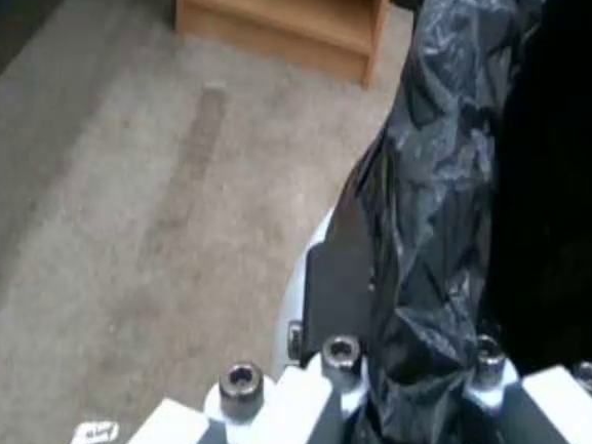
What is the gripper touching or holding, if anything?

Shiny, crinkled black plastic

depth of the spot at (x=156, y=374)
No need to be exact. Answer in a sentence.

Measured from the camera, the spot at (x=156, y=374) is 0.56 meters away.

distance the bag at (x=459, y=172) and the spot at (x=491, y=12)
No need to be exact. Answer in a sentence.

Between the bag at (x=459, y=172) and the spot at (x=491, y=12), the distance is 0.03 meters.

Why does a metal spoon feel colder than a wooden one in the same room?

Metal conducts heat away from your hand faster than wood does.

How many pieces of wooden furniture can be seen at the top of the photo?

Just one

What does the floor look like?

It is a plain beige-grey floor with some darker, stained-looking patches.

